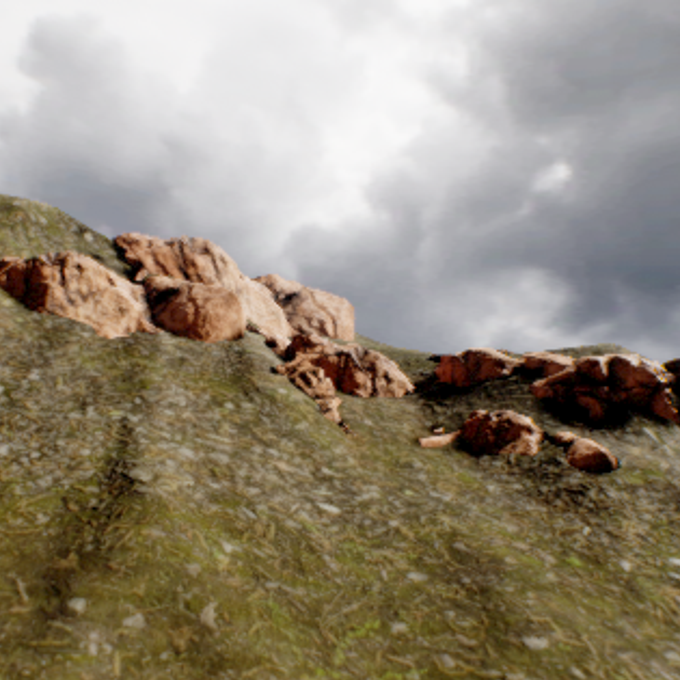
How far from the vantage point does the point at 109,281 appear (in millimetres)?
69178

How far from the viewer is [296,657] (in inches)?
1139

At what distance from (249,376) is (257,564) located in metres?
25.4

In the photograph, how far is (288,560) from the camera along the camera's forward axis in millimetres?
36199

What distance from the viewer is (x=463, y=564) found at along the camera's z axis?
128 ft

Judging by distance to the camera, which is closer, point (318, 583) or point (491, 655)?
point (491, 655)

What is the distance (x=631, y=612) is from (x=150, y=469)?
89.8 ft

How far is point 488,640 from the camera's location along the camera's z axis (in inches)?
1267

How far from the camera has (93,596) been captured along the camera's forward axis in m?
29.6

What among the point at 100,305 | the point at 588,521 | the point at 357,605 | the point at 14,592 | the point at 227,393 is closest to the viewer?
the point at 14,592

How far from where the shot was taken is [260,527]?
126ft

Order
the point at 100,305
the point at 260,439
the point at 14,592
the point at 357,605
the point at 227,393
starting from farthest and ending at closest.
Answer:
the point at 100,305 → the point at 227,393 → the point at 260,439 → the point at 357,605 → the point at 14,592

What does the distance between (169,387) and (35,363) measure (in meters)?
10.8

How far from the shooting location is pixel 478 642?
31980 mm

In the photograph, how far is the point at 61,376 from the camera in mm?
51606

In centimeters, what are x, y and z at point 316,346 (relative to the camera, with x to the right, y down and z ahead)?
(-265, 90, 6903)

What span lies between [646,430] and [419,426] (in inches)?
701

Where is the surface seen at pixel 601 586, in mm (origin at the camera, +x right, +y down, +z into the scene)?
(14092, 13620, 38728)

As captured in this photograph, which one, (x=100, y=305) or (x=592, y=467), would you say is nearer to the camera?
(x=592, y=467)

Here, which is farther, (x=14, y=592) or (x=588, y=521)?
(x=588, y=521)

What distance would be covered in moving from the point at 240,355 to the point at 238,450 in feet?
58.4

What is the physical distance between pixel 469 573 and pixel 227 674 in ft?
52.7

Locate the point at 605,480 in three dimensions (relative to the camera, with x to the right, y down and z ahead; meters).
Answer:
(18.36, 10.06, 50.05)
